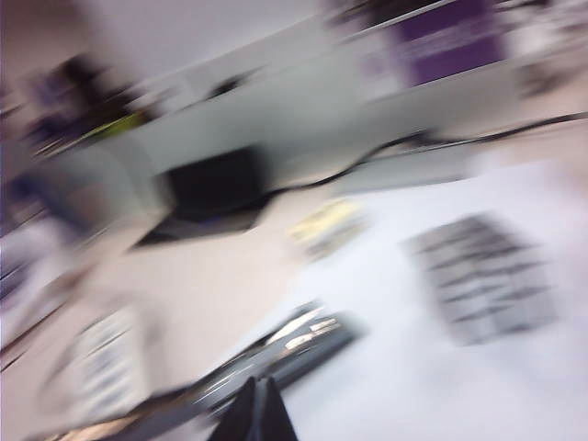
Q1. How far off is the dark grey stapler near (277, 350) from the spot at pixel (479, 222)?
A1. About 17.1 cm

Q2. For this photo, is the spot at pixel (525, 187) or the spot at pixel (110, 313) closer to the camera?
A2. The spot at pixel (525, 187)

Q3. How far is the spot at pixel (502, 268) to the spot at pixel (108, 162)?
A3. About 76.8 cm

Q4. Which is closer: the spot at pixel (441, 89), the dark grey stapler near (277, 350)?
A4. The dark grey stapler near (277, 350)

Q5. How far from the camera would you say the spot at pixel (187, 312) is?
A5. About 46.7 cm

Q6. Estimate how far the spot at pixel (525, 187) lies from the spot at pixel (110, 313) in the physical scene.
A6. About 50.6 cm

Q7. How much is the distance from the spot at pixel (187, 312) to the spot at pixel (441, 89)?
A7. About 41.6 cm

